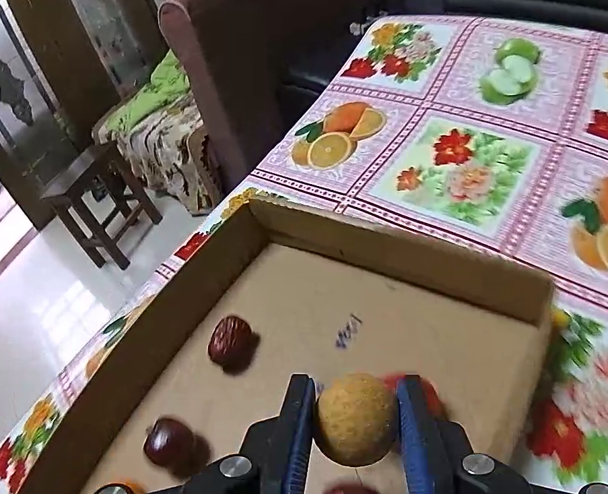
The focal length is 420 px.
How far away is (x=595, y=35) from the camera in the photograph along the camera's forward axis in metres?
0.279

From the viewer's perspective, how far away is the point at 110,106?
8.930 feet

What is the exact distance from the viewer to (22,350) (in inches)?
66.41

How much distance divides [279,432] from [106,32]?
3.252 m

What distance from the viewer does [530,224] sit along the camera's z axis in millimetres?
234

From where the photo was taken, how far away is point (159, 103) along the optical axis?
195.6 centimetres

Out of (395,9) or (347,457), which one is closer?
(347,457)

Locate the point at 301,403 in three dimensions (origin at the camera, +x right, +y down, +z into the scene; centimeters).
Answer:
(-0.1, 4.0, 10.1)

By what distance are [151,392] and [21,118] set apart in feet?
9.529

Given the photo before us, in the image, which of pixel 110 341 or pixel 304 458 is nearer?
pixel 304 458

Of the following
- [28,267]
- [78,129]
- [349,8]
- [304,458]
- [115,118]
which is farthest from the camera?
[78,129]

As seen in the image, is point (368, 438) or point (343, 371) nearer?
point (368, 438)

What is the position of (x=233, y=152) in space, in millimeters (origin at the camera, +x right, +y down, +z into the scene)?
(-245, -322, 1381)

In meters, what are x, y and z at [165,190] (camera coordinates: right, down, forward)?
(-0.721, -0.298, 2.055)

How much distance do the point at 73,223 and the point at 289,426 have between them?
193.9cm

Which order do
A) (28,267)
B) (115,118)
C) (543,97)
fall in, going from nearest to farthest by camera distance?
(543,97)
(115,118)
(28,267)

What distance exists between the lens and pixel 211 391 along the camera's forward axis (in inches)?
8.83

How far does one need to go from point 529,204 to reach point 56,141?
3069mm

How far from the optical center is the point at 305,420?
9.5cm

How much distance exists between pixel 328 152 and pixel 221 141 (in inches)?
44.08

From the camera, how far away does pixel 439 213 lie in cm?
26.5

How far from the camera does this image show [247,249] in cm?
28.8

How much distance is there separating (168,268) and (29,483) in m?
0.197
